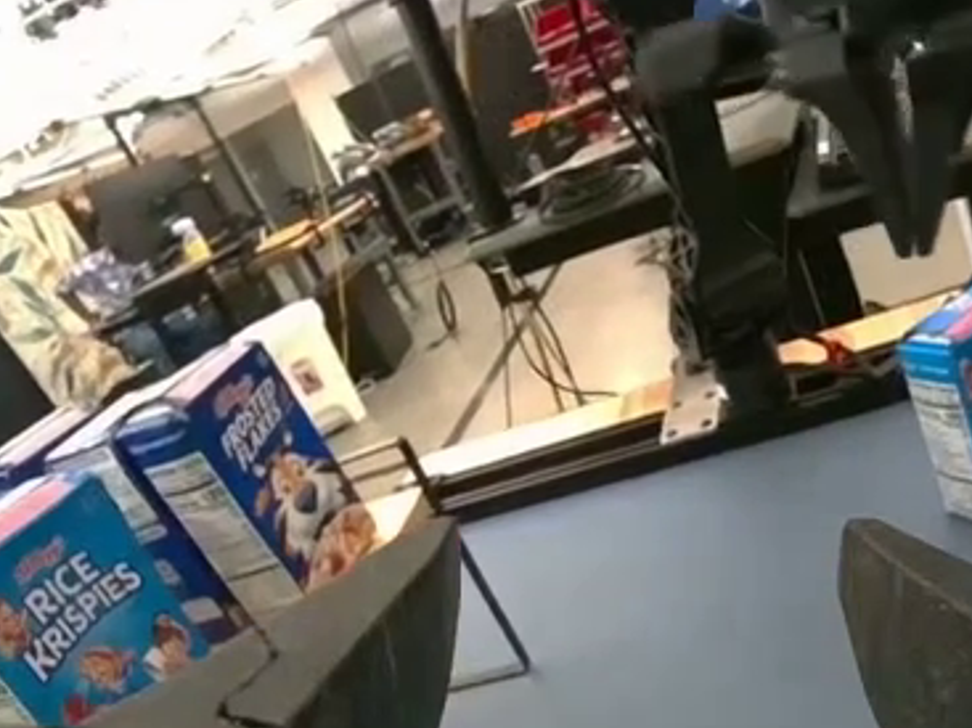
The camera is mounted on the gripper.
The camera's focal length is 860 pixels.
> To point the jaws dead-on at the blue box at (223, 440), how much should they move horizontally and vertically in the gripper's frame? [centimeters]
Left: 17 centimeters, down: 9 centimeters.
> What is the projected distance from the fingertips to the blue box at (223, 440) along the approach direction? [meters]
0.26 meters.
